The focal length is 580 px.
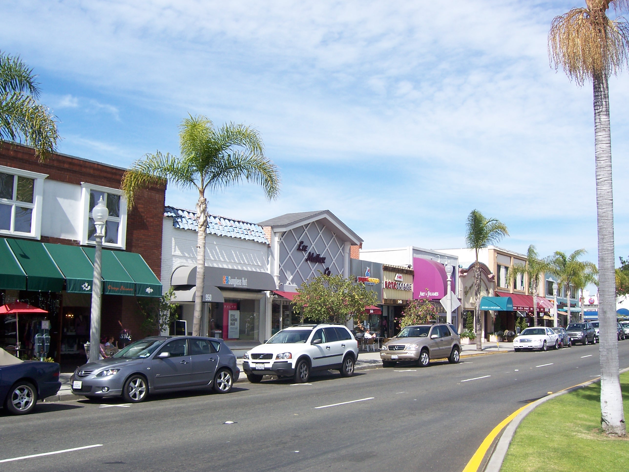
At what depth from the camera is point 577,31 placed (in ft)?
32.7

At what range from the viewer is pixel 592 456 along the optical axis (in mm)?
7582

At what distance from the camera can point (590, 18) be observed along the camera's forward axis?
393 inches

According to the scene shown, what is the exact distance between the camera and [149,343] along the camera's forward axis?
14.1 metres

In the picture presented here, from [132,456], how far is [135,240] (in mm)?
14321

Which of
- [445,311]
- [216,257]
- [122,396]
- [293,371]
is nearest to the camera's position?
[122,396]

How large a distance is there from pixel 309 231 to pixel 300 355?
1303cm

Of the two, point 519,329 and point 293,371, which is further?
point 519,329

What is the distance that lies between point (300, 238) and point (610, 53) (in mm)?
20173

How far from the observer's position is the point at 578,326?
43.3 meters

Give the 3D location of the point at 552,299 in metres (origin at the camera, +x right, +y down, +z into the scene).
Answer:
(26.04, 7.00, 64.06)

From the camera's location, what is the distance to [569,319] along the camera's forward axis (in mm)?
56625

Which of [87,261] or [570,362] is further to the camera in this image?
[570,362]

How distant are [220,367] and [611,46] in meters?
11.1

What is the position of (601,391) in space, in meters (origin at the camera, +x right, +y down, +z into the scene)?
(4.49, 2.43, 9.15)

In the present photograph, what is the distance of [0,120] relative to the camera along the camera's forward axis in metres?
13.8

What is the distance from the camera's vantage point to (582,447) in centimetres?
811

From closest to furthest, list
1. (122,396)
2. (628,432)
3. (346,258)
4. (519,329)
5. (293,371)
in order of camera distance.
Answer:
(628,432) < (122,396) < (293,371) < (346,258) < (519,329)

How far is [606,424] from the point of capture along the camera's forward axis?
358 inches

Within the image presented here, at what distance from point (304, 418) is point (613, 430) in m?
5.20

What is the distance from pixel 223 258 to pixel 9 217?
876 centimetres

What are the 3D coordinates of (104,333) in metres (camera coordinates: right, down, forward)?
(-7.64, 3.54, 21.25)

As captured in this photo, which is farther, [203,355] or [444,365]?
[444,365]
